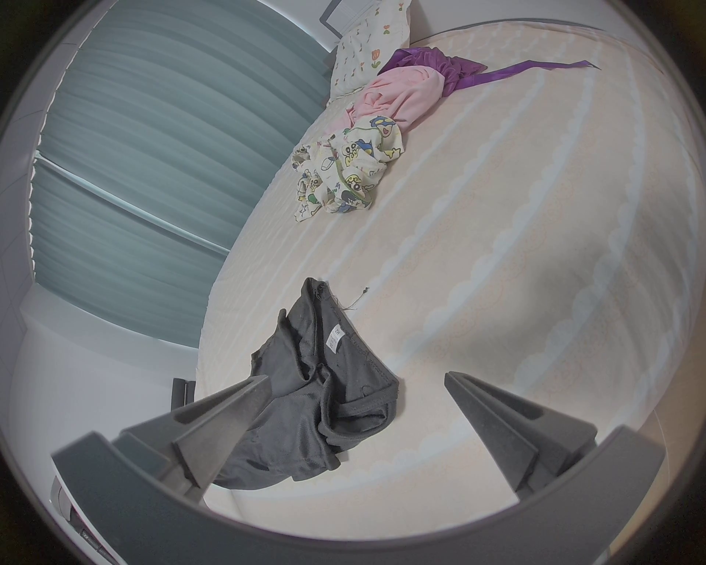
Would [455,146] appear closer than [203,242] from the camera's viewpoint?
Yes

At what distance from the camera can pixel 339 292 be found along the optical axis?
9.53 inches

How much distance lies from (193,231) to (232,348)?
140.6 cm

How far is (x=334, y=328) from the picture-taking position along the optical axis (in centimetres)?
21.9

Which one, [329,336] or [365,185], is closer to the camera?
[329,336]

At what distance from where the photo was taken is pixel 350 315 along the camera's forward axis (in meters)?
0.216

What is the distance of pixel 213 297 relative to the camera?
110.1 cm

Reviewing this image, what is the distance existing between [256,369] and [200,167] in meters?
1.558

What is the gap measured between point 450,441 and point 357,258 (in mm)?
211

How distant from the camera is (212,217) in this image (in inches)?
50.87

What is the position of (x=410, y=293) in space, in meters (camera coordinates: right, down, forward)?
(0.055, 0.010, 0.174)

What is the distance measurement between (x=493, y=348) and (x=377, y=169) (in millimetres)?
252

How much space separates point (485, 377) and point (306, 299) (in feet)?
0.711

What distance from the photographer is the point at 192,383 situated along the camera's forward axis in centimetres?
165.6

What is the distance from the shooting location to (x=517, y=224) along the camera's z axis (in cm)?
12.2

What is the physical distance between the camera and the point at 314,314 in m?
0.238

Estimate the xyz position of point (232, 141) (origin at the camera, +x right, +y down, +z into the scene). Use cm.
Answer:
(-85.5, -101.4, 102.6)

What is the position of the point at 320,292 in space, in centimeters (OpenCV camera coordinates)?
(-4.3, 1.3, 25.5)

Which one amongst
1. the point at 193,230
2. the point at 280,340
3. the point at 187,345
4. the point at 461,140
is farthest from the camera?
the point at 187,345

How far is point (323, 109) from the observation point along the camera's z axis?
44.13 inches

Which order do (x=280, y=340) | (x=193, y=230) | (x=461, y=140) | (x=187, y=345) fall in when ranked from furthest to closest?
(x=187, y=345) > (x=193, y=230) > (x=280, y=340) > (x=461, y=140)

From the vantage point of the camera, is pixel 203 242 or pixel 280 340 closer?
pixel 280 340

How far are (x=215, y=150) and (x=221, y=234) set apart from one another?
681mm
